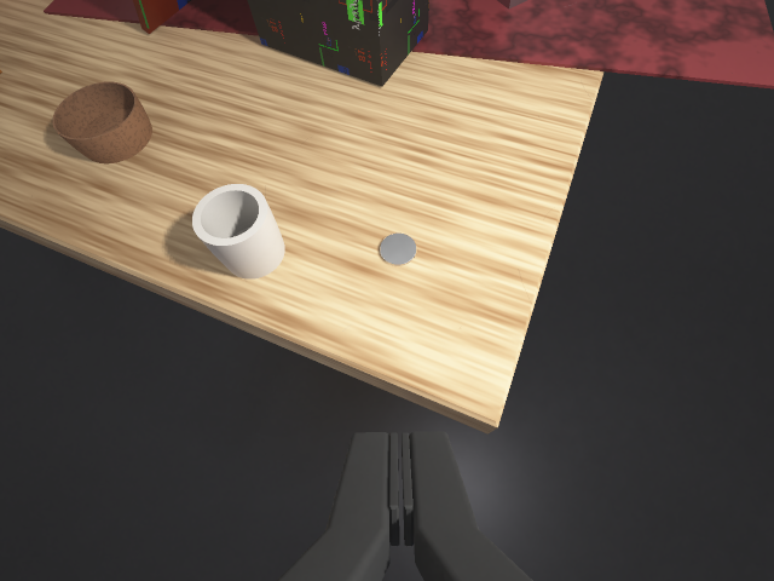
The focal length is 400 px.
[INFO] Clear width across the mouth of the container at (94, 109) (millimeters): 47
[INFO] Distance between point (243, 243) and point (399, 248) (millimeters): 78
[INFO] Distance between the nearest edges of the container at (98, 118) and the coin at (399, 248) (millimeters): 167
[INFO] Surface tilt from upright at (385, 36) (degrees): 1
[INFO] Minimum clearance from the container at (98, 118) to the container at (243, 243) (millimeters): 94
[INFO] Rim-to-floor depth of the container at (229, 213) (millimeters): 29
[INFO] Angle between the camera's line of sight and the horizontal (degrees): 64
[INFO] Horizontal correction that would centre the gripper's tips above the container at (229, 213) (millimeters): 131
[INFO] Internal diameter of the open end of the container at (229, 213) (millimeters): 27
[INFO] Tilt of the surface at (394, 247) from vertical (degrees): 90
